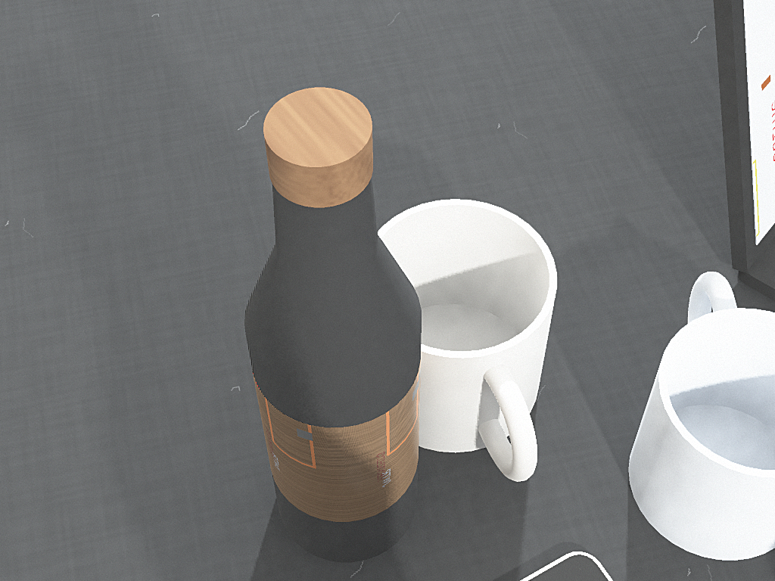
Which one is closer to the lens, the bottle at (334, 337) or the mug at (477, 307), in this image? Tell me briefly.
That's the bottle.
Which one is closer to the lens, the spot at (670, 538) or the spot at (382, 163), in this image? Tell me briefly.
That's the spot at (670, 538).
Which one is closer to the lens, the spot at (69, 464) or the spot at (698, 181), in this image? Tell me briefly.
That's the spot at (69, 464).
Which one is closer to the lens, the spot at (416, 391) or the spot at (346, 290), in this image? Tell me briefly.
That's the spot at (346, 290).
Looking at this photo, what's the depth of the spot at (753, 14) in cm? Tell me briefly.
Somewhere near 49.2 centimeters.
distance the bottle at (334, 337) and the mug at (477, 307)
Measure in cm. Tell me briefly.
Close to 20.3 centimeters.
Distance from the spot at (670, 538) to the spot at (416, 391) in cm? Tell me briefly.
Straight line: 14.8 centimeters.
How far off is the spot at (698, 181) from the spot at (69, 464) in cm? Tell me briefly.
34.2 centimeters or so.
